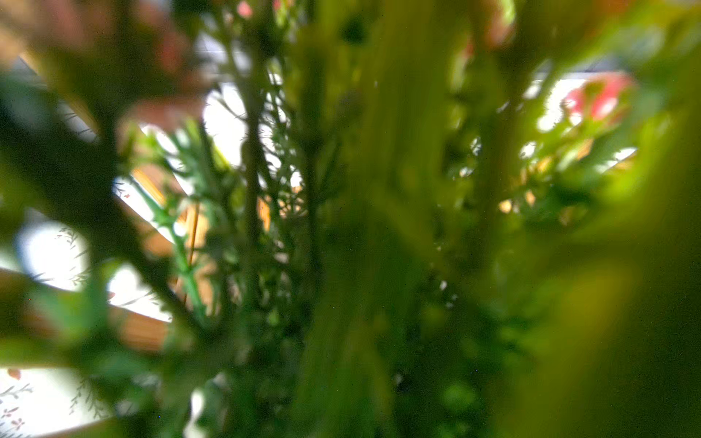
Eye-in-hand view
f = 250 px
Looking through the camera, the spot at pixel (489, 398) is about 7.4 centimeters away.
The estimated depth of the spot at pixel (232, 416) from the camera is 8.8 centimeters.
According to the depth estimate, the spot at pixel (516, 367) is 7.0 centimeters from the camera.
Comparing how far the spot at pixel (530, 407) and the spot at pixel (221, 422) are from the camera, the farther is the spot at pixel (221, 422).
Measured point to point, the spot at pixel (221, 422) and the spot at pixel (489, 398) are 8.9 centimeters apart.
